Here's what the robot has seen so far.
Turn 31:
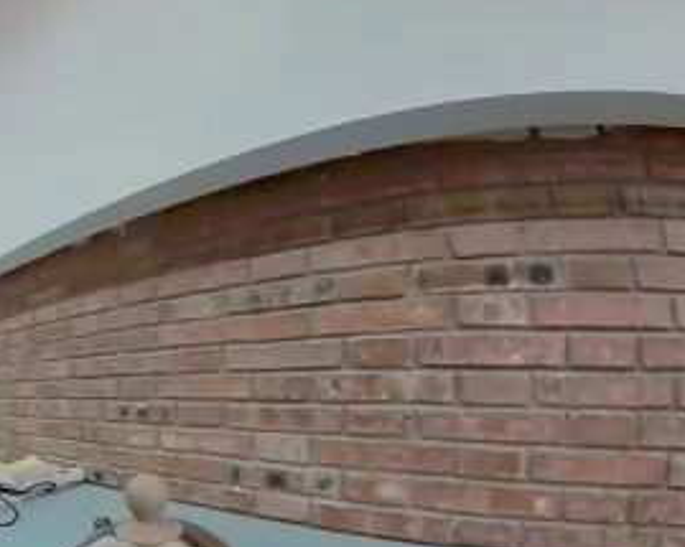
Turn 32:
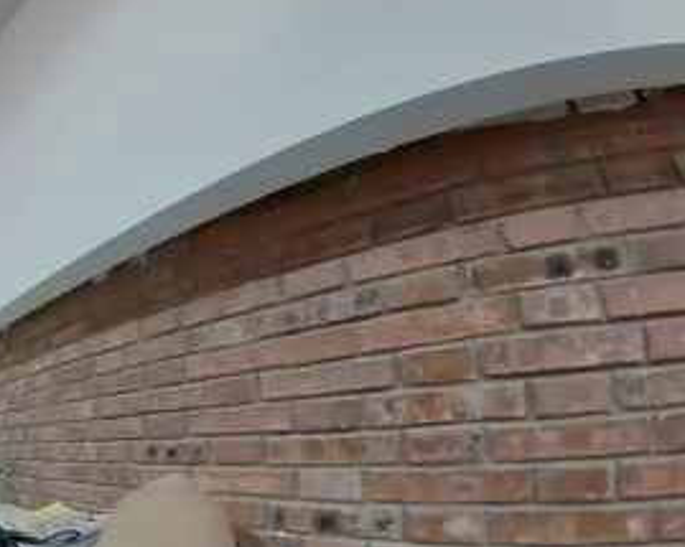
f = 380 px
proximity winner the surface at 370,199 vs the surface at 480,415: surface at 480,415
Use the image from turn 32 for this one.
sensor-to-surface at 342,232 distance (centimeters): 69.7
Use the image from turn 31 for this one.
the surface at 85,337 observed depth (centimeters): 83.2
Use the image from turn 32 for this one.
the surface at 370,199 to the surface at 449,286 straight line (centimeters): 19.0
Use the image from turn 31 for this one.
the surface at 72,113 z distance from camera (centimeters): 81.3
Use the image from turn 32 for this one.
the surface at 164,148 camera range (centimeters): 70.2
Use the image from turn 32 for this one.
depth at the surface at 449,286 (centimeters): 61.9
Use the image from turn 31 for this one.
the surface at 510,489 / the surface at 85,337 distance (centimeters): 97.1
